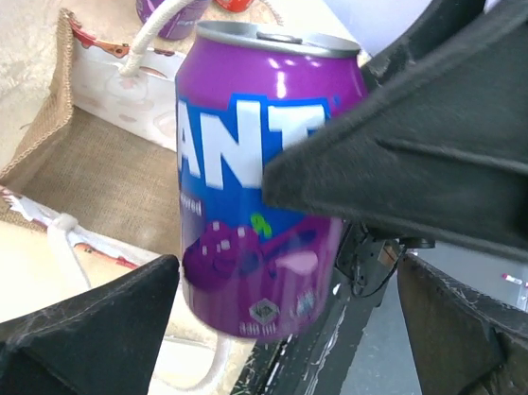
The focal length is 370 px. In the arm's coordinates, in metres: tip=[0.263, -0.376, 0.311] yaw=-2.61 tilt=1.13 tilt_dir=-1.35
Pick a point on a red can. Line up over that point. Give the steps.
Red can: at (234, 1)
Spot straight below the gripper: (287, 262)
Error right in the image: about 0.070 m (measured in the arm's xy plane; from this camera angle, the point appears left of the landing spot)
Error up in the image: about 0.336 m
Image right, in the arm's axes = (cos(yaw), sin(yaw)) = (cos(-2.61), sin(-2.61)) = (-0.862, -0.507)
Image up, in the arm's axes = (-sin(yaw), cos(yaw)) = (0.507, -0.862)
Move = error right * image right + error up * image up = 0.070 * (-0.862, -0.507) + 0.336 * (0.507, -0.862) = (0.110, -0.325) m
Target = tip + move = (0.263, -0.376) + (0.110, -0.325) = (0.373, -0.701) m
Distance to move = sqrt(0.110^2 + (-0.325)^2) = 0.343 m
Lined up already (within 0.02 m)? 0.343 >= 0.02, so no
